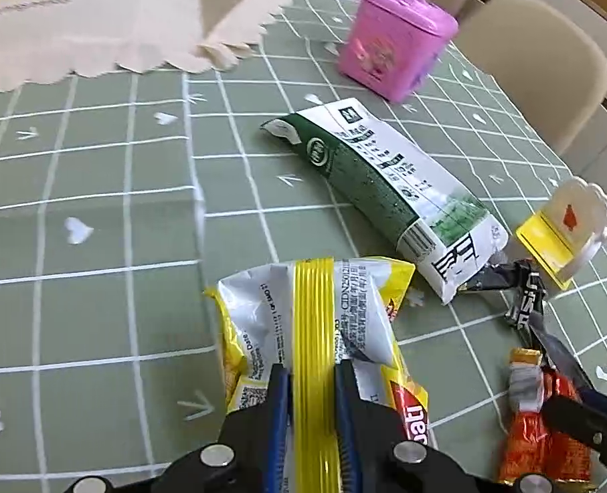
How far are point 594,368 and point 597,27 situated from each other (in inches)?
38.88

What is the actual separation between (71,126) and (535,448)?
0.349 meters

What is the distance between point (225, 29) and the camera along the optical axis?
347mm

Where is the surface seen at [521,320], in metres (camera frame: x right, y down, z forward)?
(0.142, 0.046, 0.237)

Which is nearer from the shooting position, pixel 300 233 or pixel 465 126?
pixel 300 233

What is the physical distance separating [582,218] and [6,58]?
47.1 cm

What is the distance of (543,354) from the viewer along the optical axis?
212mm

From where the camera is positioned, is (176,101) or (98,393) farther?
(176,101)

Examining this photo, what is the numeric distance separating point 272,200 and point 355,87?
0.177 metres

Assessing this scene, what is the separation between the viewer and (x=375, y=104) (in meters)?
0.351

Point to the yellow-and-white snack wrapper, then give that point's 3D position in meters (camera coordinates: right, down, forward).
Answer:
(312,334), at (0.003, 0.026, 0.119)

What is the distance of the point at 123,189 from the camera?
22.0cm

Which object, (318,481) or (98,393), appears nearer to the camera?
(318,481)

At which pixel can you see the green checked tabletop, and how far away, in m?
(11, 267), 0.173 m

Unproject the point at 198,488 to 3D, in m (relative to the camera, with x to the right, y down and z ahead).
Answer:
(-0.019, 0.044, 0.064)

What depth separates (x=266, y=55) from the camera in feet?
1.156

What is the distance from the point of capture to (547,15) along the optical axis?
28.95 inches

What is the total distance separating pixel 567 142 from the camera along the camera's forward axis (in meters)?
0.751

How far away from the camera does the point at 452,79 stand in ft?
1.461
